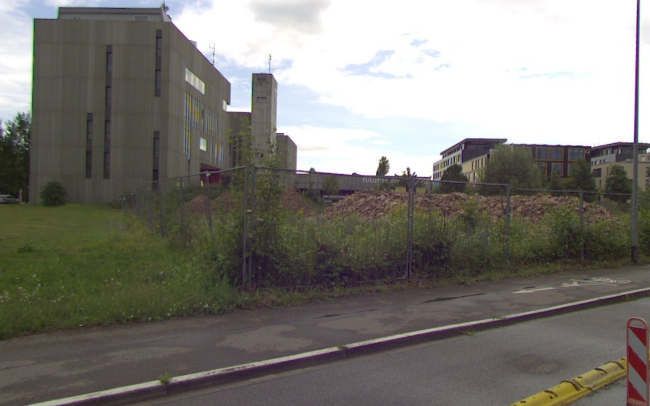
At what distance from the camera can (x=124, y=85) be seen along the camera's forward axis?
7563 centimetres

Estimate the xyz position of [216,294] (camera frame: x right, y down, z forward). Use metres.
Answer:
(-1.49, 1.22, 8.08)

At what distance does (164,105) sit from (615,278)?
69.4 m

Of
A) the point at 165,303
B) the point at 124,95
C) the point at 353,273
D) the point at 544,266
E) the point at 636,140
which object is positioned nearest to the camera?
the point at 165,303

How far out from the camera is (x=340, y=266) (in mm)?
9946

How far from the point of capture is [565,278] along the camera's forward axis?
1264 cm

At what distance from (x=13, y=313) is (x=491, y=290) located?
7.57 metres

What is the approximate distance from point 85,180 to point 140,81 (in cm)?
1422

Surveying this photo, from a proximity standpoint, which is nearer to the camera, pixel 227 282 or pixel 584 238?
pixel 227 282

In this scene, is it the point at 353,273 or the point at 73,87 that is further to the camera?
the point at 73,87

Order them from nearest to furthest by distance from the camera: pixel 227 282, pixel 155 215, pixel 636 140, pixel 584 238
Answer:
pixel 227 282, pixel 584 238, pixel 636 140, pixel 155 215

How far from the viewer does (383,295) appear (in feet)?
31.1

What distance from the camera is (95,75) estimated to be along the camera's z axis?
75.9 m

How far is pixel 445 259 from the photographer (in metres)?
11.8

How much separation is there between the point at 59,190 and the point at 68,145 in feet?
22.5

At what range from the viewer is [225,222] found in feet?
33.1

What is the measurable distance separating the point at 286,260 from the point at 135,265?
12.9 feet

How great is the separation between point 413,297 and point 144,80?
72487mm

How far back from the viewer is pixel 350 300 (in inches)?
350

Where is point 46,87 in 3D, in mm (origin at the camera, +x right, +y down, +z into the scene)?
(-35713, -14317, 76021)

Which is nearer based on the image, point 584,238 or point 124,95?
point 584,238

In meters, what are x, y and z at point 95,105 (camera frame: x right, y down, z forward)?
(-29.43, -12.04, 75.72)

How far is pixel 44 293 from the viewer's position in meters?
7.91
